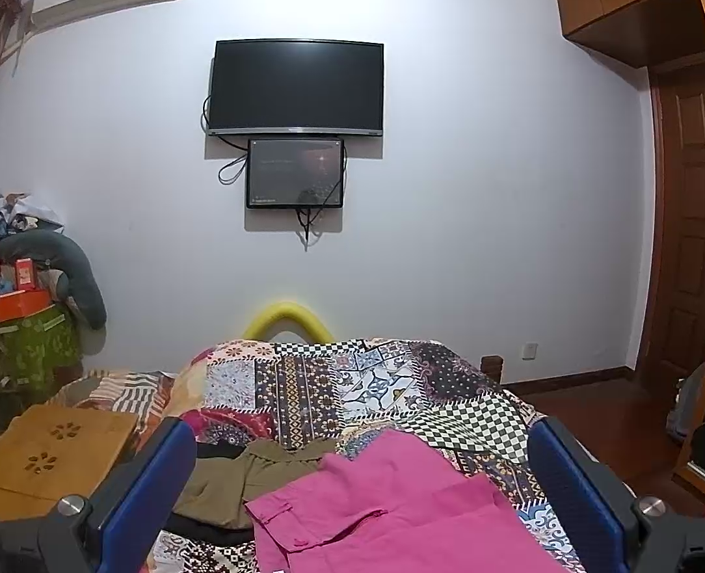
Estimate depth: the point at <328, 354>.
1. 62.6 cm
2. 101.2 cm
2.
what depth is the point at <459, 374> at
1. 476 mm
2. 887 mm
2.
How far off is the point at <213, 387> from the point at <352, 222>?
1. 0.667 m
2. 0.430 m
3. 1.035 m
3.
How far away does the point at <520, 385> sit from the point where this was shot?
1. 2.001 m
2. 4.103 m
1.
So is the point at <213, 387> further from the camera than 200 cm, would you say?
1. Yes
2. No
2.
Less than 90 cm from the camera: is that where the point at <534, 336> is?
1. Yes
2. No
2.
